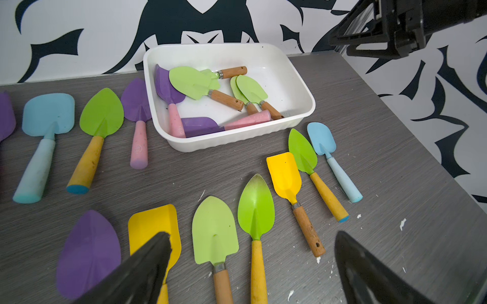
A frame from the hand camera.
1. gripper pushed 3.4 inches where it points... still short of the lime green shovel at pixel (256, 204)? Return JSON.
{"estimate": true}
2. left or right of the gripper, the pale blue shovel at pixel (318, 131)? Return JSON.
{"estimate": "right"}
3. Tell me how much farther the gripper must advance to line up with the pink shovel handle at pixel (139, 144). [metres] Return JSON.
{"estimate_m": 0.213}
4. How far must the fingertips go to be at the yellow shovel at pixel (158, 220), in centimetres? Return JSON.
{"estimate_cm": 22.9}
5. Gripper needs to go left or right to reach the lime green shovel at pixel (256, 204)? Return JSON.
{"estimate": "right"}
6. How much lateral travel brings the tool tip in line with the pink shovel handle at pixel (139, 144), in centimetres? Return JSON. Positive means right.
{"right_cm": -19.7}
